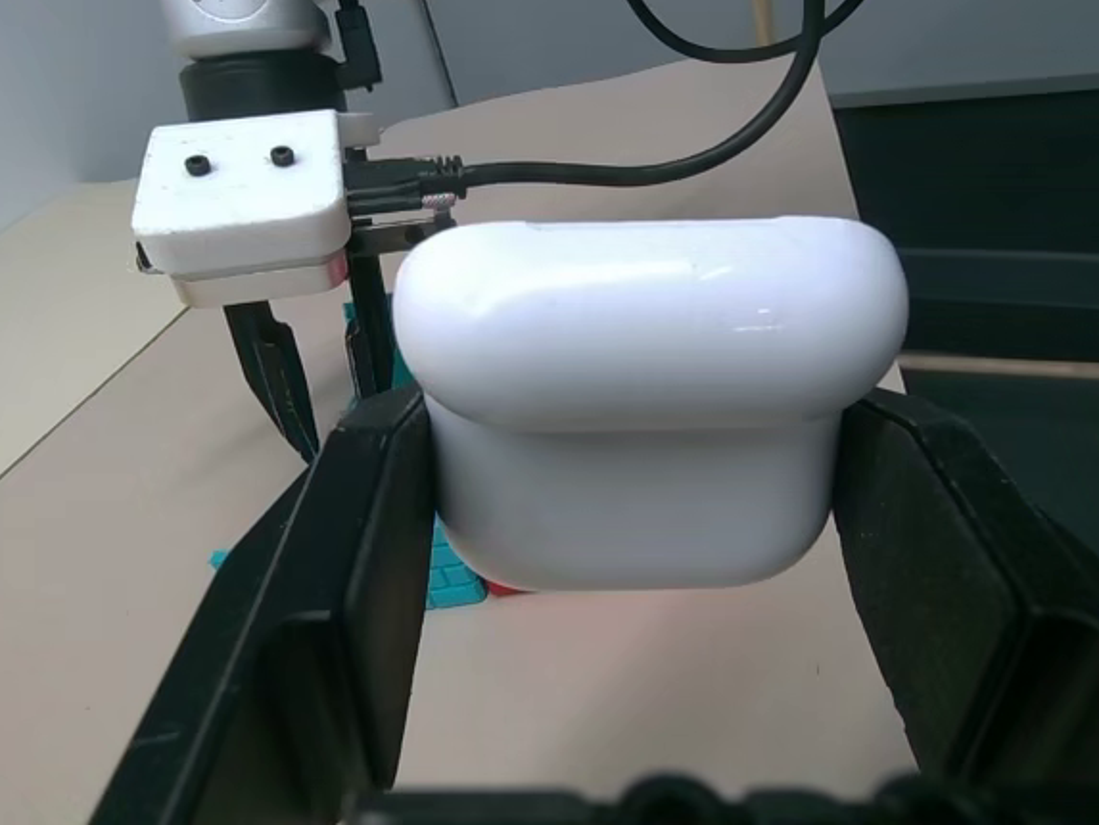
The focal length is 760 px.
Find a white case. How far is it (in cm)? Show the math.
Position in the image: (654, 396)
Endpoints: (428, 408), (858, 399)
Size in the image = √((858 − 428)² + (408 − 399)²) = 430 px
Actual size ≈ 4.6 cm
Depth = focal length × actual size / size in the image = 760 × 4.6 / 430 = 8.1 cm
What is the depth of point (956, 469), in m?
0.07
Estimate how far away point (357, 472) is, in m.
0.07
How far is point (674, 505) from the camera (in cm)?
8.8
